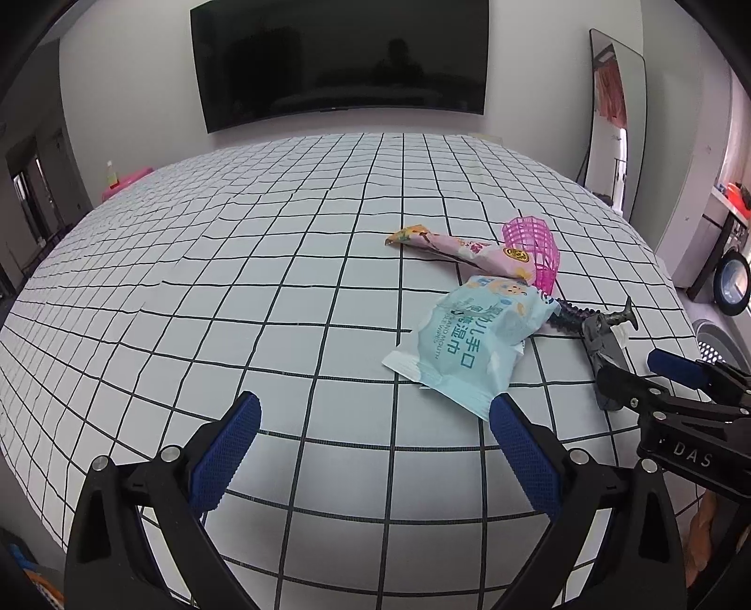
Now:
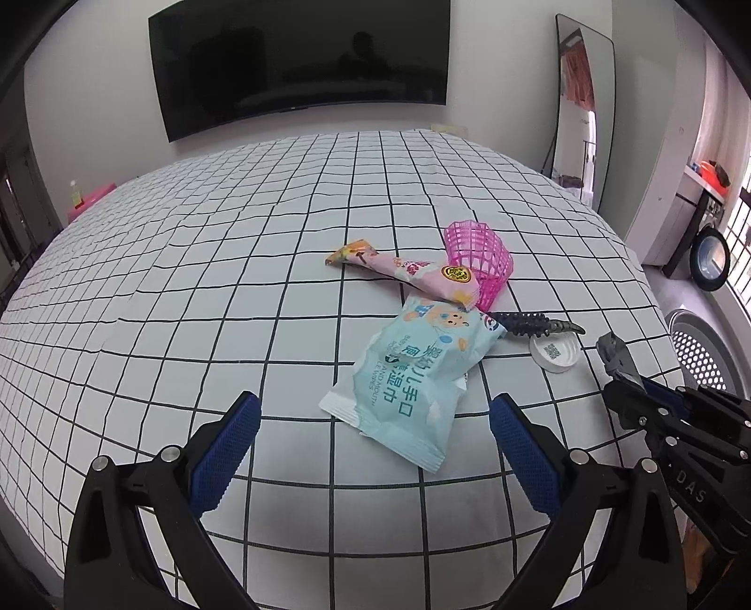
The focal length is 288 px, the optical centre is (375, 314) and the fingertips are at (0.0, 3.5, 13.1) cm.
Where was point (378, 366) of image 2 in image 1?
[444, 321]
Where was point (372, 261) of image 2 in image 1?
[435, 240]
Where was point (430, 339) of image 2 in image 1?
[492, 301]
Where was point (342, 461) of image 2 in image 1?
[402, 422]
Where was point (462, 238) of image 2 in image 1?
[524, 228]
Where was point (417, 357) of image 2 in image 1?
[481, 313]
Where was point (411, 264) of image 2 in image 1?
[474, 243]
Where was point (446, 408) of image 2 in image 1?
[504, 362]
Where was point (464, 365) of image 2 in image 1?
[522, 331]
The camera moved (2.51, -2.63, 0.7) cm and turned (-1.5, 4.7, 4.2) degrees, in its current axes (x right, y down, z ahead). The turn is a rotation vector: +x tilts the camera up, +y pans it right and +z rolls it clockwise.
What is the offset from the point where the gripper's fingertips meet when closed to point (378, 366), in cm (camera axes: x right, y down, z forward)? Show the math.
Match in image 1: (444, 321)
Lens distortion: small
With the camera's turn undone = (444, 321) rotated by (1.5, -4.7, -4.2) degrees = (420, 309)
Parallax in y = 309 - 366 = -57 px
Pixels from centre = 309 - 314 = -5 px
Depth = (focal length * move down - pixels from centre * move ahead) / parallax = (288 * (-2.63) - (-5) * 0.7) / (-57) = (-757.44 - (-3.5)) / (-57) = -753.94 / (-57) = 13.2 cm
Right of the camera = (x - centre x) * depth / focal length = (378 - 375) * 13.2 / 288 = 0.1 cm
Down from the camera = (y - centre y) * depth / focal length = (366 - 314) * 13.2 / 288 = 2.4 cm
Offset = (right, down, depth) - fingertips = (0.1, 2.4, 13.2) - (0.0, 3.5, 13.1) = (0.1, -1.1, 0.1) cm
Between the fingers? yes
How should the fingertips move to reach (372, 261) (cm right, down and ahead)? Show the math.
Match in image 1: (435, 240)
Lens distortion: too large to triangulate
Depth: about 20.7 cm
Right of the camera = (x - centre x) * depth / focal length = (372 - 375) * 20.7 / 288 = -0.2 cm
Down from the camera = (y - centre y) * depth / focal length = (261 - 314) * 20.7 / 288 = -3.8 cm
Offset = (right, down, depth) - fingertips = (-0.2, -3.8, 20.7) - (0.0, 3.5, 13.1) = (-0.2, -7.3, 7.6) cm
Between the fingers? no
